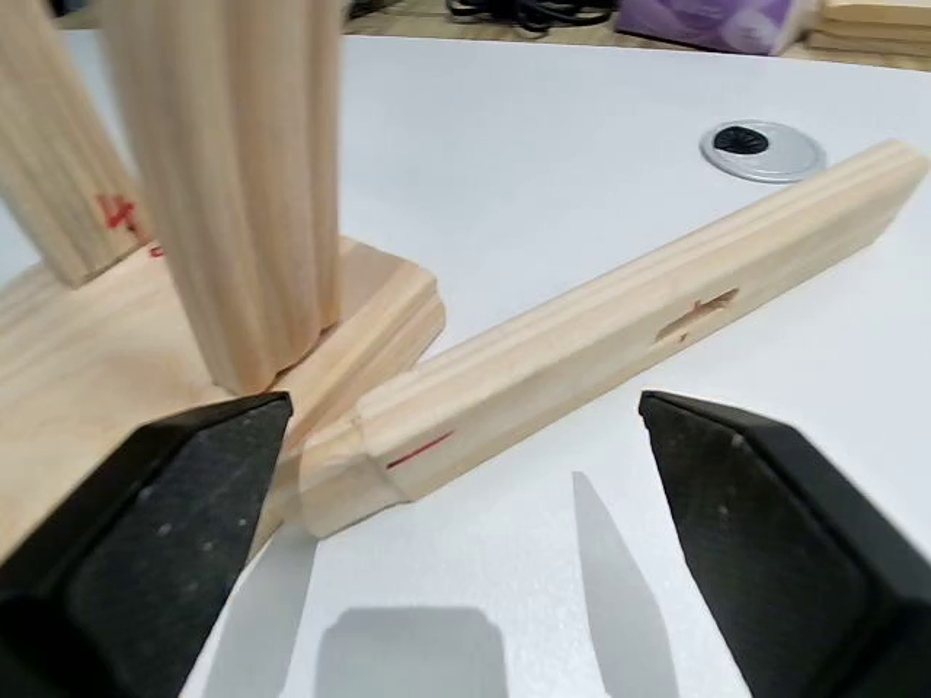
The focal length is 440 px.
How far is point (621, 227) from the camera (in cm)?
20.3
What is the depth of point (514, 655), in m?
0.109
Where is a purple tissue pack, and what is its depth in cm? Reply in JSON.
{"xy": [761, 28], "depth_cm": 29.3}
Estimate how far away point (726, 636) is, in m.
0.071
